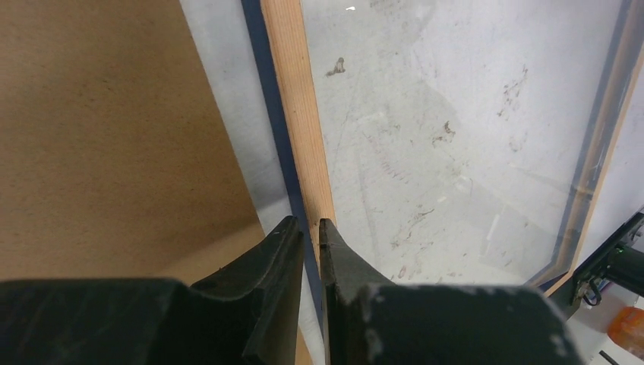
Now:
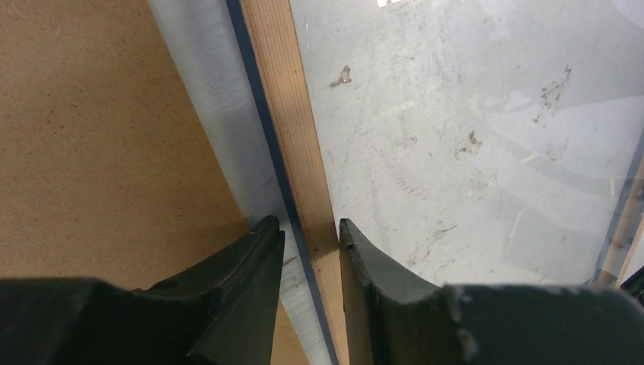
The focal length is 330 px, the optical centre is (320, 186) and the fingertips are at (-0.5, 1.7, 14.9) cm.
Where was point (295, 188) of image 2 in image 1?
[299, 165]
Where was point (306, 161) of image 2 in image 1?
[309, 140]
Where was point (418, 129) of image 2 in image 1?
[401, 118]
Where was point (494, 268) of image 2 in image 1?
[467, 251]
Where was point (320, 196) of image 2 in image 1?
[321, 176]
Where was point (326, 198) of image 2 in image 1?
[326, 178]
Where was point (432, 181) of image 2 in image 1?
[413, 166]
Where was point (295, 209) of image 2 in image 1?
[298, 185]
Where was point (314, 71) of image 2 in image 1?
[313, 61]
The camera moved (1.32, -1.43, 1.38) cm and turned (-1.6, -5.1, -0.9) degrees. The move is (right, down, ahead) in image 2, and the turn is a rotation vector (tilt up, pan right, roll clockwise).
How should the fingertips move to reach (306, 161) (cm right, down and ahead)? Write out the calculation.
Match in image 1: (309, 140)
Lens distortion: small
Corrected for the turn = (309, 140) rotated by (1.6, 5.1, 0.9) degrees = (339, 131)
Shift in x = 339 − 306 = 33 px
Pixels from centre = 339 − 320 = 19 px
Depth = (focal length × move right − pixels from centre × move ahead) / shift = (330 × 1.32 − 19 × 1.38) / 33 = (435.6 − 26.22) / 33 = 409.38 / 33 = 12.4 cm
Right of the camera = (x − centre x) × depth / focal length = (306 − 320) × 12.4 / 330 = -0.5 cm
Down from the camera = (y − centre y) × depth / focal length = (161 − 186) × 12.4 / 330 = -0.9 cm
From the fingertips = (right, down, depth) − fingertips = (-0.5, -0.9, 12.4) − (-0.5, 1.7, 14.9) = (0.0, -2.6, -2.5) cm
Would closing now pinch that exact spot? no
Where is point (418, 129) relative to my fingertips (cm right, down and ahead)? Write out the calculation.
Match in image 1: (401, 118)
Lens distortion: small
Corrected for the turn = (401, 118) rotated by (1.6, 5.1, 0.9) degrees = (435, 108)
Shift in y = 108 − 129 = -21 px
Pixels from centre = 108 − 186 = -78 px
Depth = (focal length × move down − pixels from centre × move ahead) / shift = (330 × (-1.43) − (-78) × 1.38) / (-21) = (-471.9 − (-107.64)) / (-21) = -364.26 / (-21) = 17.3 cm
Right of the camera = (x − centre x) × depth / focal length = (418 − 320) × 17.3 / 330 = 5.1 cm
Down from the camera = (y − centre y) × depth / focal length = (129 − 186) × 17.3 / 330 = -3.0 cm
From the fingertips = (right, down, depth) − fingertips = (5.1, -3.0, 17.3) − (-0.5, 1.7, 14.9) = (5.6, -4.7, 2.4) cm
Would closing now pinch that exact spot? no
